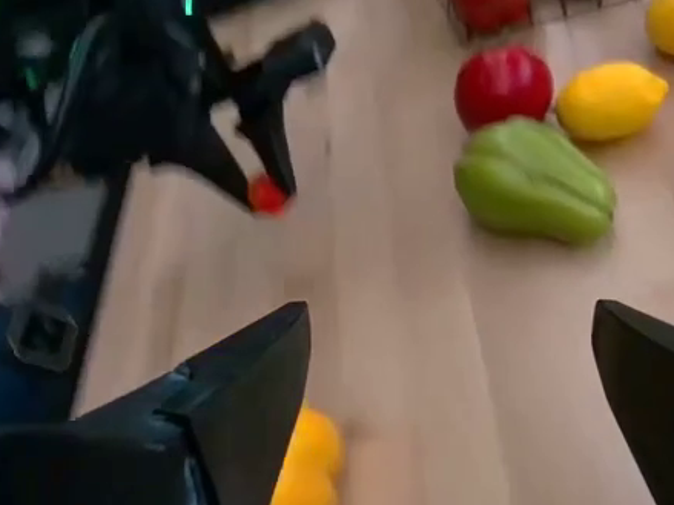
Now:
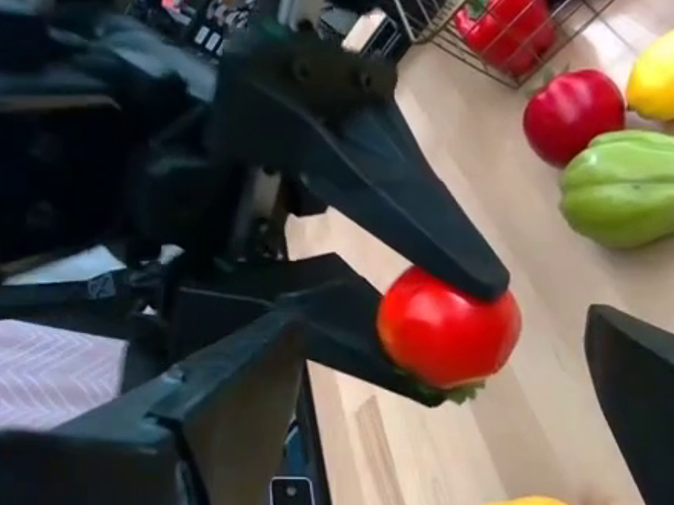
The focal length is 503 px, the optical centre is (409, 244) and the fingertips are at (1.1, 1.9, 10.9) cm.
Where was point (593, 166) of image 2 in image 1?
[500, 140]
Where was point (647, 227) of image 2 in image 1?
[517, 217]
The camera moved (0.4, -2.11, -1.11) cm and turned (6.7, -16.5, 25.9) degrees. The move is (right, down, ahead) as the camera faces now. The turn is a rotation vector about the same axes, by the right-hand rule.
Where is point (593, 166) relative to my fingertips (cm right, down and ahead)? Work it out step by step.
Match in image 1: (500, 140)
Lens distortion: small
With the camera's turn undone = (500, 140) rotated by (-6.7, 16.5, -25.9) degrees = (606, 128)
Disparity in y = 128 - 166 = -38 px
Pixels from centre = 128 - 244 = -116 px
Depth = (focal length * move down - pixels from centre * move ahead) / disparity = (503 * (-2.11) - (-116) * (-1.11)) / (-38) = (-1061.33 - 128.76) / (-38) = -1190.09 / (-38) = 31.3 cm
Right of the camera = (x - centre x) * depth / focal length = (593 - 409) * 31.3 / 503 = 11.4 cm
Down from the camera = (y - centre y) * depth / focal length = (166 - 244) * 31.3 / 503 = -4.9 cm
Offset = (right, down, depth) - fingertips = (11.4, -4.9, 31.3) - (1.1, 1.9, 10.9) = (10.3, -6.8, 20.4) cm
Between the fingers? no
